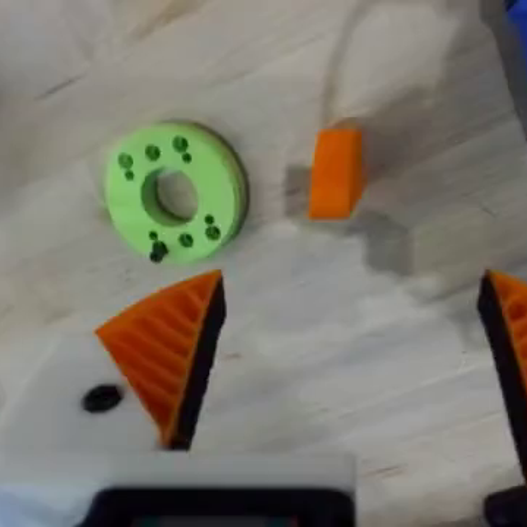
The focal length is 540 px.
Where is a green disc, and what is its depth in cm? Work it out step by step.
Location: (177, 148)
Endpoints: (106, 193), (246, 193)
Size in pixels = 246 - 106 = 140 px
Real size ~ 9.0 cm
Distance = focal length * real size / size in pixels = 540 * 9.0 / 140 = 34.7 cm
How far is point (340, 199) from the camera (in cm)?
25.9
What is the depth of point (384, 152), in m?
0.332
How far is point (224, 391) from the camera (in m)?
0.396
